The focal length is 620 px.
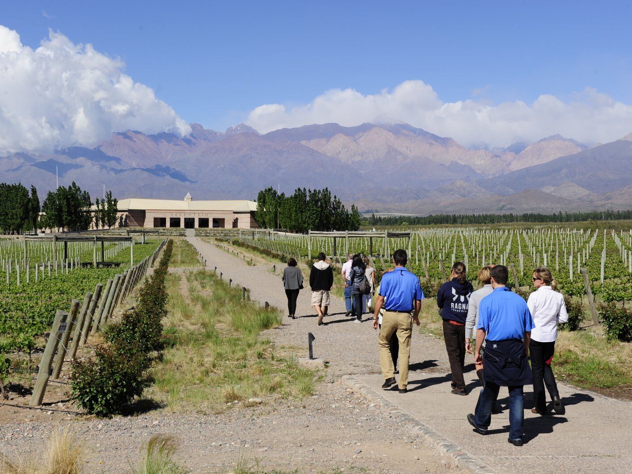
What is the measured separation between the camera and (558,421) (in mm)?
7191

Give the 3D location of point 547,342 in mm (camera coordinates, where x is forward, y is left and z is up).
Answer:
(7331, -2727, -1238)

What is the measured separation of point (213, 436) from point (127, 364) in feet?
6.68

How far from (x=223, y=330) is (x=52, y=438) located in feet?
30.1

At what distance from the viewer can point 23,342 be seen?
9.86 meters

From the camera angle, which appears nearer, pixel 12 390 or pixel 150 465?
pixel 150 465

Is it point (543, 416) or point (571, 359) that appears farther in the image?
point (571, 359)

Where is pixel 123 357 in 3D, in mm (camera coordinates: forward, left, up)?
(9079, 2841, -1770)

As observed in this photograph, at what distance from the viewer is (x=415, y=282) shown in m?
8.50

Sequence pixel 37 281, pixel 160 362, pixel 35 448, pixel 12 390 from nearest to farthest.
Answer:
pixel 35 448 → pixel 12 390 → pixel 160 362 → pixel 37 281

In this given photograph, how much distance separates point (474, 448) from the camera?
6186 millimetres

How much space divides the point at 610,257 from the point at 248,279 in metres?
20.3

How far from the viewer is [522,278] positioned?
951 inches

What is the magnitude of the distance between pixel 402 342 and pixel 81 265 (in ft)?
105

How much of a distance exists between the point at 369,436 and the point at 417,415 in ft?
2.83

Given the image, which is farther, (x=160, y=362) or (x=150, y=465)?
(x=160, y=362)

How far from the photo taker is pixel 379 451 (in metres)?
6.34

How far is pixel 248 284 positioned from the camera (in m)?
25.2

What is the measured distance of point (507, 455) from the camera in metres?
6.03

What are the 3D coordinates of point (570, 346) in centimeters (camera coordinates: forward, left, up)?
(1175, -481, -207)

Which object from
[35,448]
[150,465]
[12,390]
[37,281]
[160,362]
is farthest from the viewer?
[37,281]

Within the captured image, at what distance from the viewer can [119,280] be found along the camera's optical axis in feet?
58.7

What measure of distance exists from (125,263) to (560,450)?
113 feet
